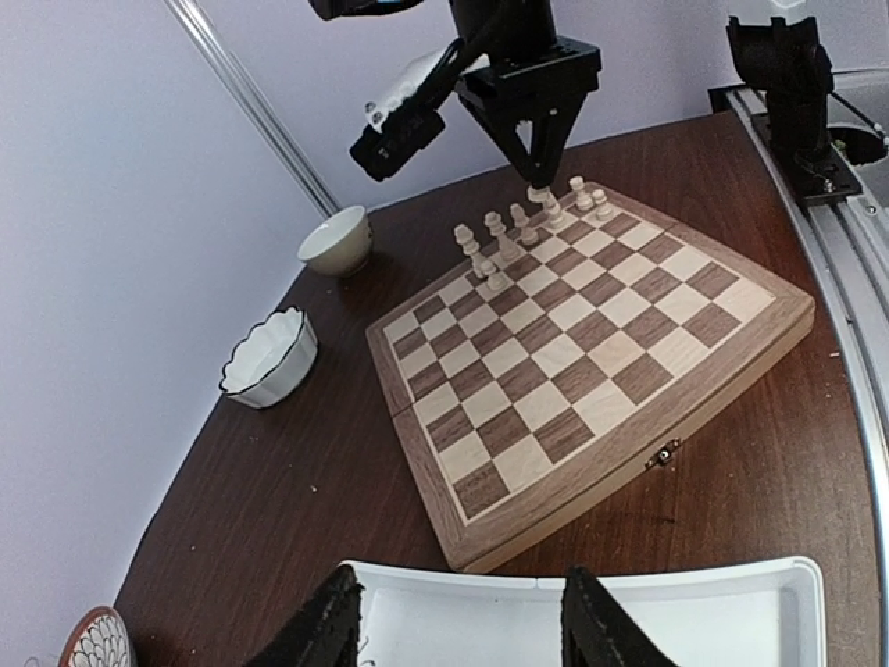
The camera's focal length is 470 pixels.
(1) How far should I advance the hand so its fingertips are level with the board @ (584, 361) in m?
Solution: 0.215 m
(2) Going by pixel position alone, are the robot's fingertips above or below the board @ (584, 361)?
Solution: below
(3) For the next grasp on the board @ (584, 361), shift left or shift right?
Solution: right
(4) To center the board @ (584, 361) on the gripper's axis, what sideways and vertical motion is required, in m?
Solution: 0.082 m right, 0.050 m down
